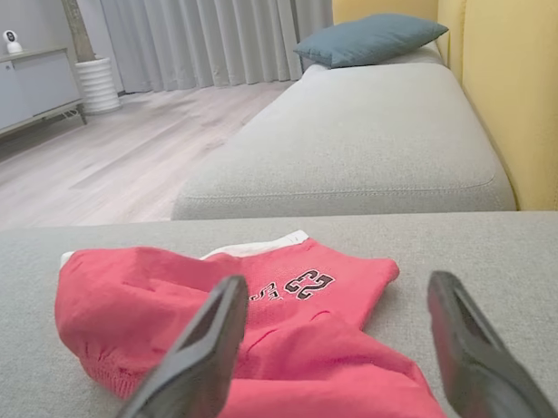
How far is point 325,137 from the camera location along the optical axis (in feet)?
2.707

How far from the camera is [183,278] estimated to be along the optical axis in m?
0.322

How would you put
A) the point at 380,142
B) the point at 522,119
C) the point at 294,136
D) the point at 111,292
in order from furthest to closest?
the point at 294,136 → the point at 380,142 → the point at 522,119 → the point at 111,292

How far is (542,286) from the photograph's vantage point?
317 mm

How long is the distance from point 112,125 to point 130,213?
164.9cm

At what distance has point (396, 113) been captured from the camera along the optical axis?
934 millimetres

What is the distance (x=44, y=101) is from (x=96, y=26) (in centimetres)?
134.0

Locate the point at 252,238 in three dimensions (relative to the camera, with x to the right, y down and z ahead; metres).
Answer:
(-0.027, 0.032, 0.481)

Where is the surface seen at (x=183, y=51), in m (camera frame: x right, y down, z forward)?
(-0.799, -1.340, 4.070)

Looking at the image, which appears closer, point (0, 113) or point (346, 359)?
point (346, 359)

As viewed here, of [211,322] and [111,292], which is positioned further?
[111,292]

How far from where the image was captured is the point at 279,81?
12.929 feet

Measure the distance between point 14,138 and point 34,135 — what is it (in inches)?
4.60

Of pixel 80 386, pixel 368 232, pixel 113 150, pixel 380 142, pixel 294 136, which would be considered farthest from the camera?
pixel 113 150

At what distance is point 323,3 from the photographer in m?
3.642

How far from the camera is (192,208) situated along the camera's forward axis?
75.1cm

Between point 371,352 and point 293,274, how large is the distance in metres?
0.155

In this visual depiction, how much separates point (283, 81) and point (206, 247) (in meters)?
3.632

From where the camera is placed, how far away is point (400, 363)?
220 mm

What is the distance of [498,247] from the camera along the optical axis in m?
0.382

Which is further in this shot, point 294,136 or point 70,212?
point 70,212

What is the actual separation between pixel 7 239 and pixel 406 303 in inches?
21.54

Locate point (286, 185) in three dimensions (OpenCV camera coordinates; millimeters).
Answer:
(13, -36, 713)
